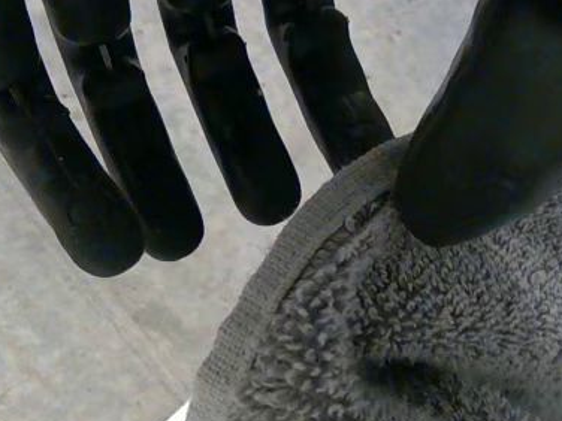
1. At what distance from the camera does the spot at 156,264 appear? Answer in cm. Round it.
Estimated at 72 centimeters.
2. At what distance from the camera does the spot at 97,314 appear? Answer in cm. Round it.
Estimated at 67 centimeters.
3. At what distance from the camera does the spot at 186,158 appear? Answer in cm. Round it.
Estimated at 77 centimeters.
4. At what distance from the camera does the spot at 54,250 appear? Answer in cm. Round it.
Estimated at 66 centimeters.
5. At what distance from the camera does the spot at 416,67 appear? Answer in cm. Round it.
Estimated at 100 centimeters.
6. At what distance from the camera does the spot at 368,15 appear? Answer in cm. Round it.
Estimated at 97 centimeters.
